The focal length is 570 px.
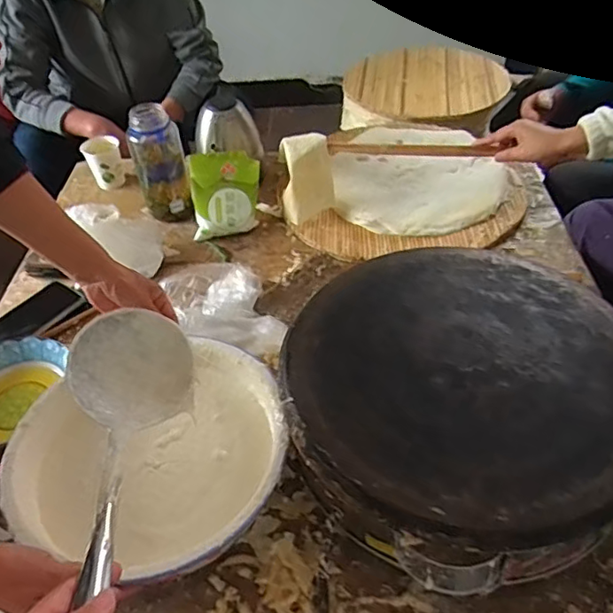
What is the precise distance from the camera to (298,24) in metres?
2.23

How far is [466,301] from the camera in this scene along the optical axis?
63.7cm

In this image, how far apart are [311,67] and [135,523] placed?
2.09 m

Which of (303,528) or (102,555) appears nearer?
(102,555)

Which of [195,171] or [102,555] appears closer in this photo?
[102,555]

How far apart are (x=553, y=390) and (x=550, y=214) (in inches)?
20.61

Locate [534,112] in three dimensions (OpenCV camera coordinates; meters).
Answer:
(0.483, -0.412, 1.212)

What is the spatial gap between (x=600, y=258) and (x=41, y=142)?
46.95 inches

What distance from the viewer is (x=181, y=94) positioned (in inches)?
53.59

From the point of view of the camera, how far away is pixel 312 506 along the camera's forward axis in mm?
637

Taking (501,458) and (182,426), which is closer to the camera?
(501,458)

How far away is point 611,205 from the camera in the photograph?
896 millimetres

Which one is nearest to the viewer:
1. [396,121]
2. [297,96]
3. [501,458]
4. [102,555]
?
[102,555]

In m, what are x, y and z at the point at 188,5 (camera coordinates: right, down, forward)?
(-0.275, -0.699, 1.331)

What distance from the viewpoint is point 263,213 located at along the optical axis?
1.03 metres

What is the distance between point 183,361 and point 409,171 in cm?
68.0

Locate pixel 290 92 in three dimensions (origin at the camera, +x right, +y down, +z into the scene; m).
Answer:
(-0.067, -0.871, 2.329)

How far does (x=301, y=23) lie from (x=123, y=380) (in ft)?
6.74

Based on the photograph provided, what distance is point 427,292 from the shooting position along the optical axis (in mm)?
646

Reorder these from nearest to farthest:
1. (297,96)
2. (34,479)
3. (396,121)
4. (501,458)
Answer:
1. (501,458)
2. (34,479)
3. (396,121)
4. (297,96)

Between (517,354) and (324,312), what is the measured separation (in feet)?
0.68

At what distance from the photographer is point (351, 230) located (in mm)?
963

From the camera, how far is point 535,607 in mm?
545
